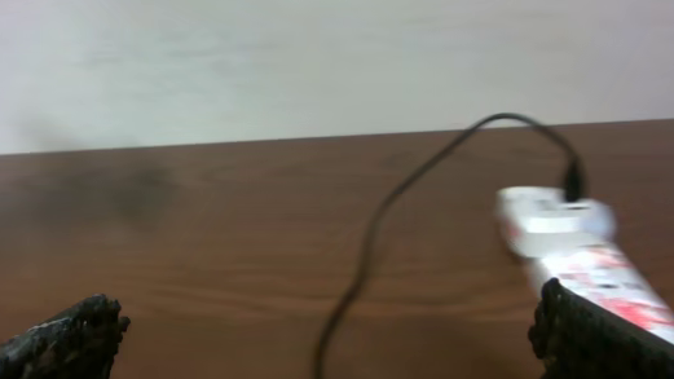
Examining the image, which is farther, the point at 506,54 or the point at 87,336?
the point at 506,54

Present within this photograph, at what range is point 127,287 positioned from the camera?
0.374 metres

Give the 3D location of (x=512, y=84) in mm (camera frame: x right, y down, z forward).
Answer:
(239, -143, 580)

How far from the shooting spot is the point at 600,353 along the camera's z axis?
0.076 metres

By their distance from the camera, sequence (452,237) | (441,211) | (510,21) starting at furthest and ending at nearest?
1. (510,21)
2. (441,211)
3. (452,237)

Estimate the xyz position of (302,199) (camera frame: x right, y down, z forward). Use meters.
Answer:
(-0.041, 0.012, 0.482)

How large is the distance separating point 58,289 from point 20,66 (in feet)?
1.390

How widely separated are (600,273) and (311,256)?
22.8 centimetres

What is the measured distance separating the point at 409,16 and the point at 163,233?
40.3 centimetres

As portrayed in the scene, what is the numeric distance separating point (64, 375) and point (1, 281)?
1.431 ft

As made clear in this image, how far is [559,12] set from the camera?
1.741 feet

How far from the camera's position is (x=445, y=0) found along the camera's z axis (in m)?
0.531

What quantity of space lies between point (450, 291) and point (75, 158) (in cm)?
60.9

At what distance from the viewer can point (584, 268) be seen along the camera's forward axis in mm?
314

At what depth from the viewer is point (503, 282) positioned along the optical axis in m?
0.346

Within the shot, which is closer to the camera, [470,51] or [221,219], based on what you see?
[221,219]

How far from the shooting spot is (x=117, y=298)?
0.364 metres

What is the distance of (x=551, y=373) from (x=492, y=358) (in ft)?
0.709

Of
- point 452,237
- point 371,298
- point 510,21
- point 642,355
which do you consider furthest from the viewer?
point 510,21

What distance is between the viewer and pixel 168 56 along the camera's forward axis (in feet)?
1.919

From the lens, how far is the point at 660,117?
0.590 meters

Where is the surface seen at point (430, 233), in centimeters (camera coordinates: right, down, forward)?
(8.9, 4.2, 41.0)
